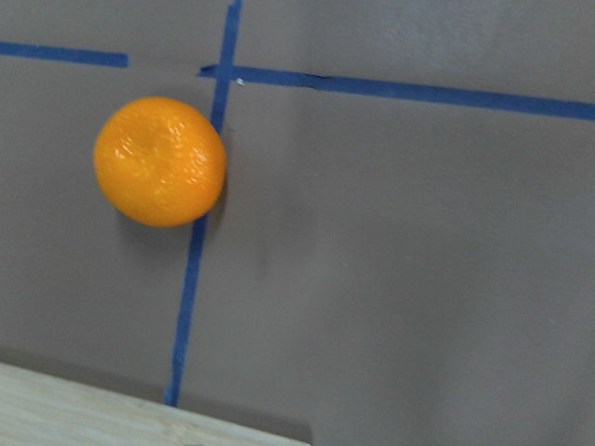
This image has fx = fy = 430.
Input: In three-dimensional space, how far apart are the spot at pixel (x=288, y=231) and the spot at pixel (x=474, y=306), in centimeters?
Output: 12.3cm
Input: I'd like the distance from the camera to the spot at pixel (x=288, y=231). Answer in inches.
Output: 11.0in
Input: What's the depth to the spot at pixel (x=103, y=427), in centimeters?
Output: 29.2cm
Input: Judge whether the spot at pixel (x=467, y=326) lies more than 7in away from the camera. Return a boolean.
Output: True
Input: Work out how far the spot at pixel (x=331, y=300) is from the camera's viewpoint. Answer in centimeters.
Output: 27.4cm
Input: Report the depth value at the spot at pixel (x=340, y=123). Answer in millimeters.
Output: 274mm
